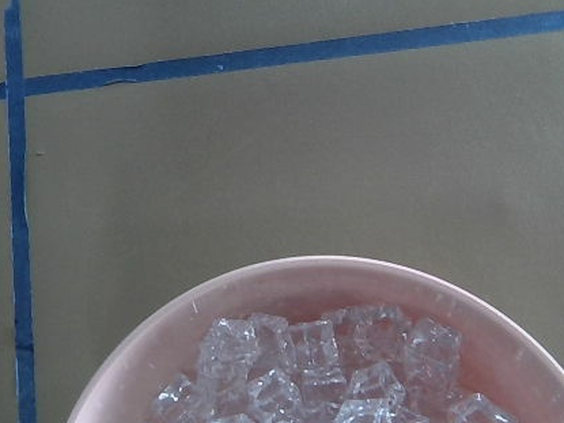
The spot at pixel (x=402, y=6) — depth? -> 12.9 inches
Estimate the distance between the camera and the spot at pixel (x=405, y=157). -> 12.6 inches
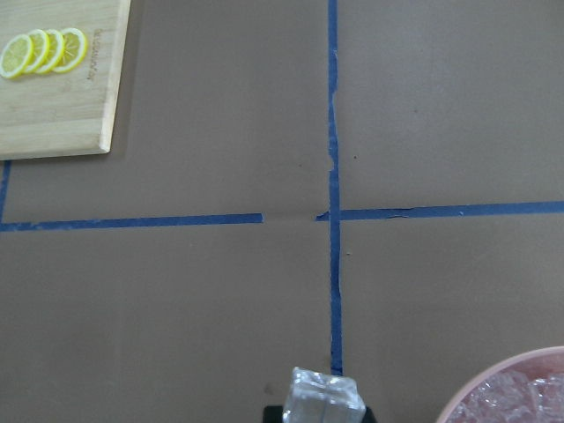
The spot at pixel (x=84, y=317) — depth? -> 16.8 inches
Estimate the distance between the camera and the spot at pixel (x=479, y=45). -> 15.9 inches
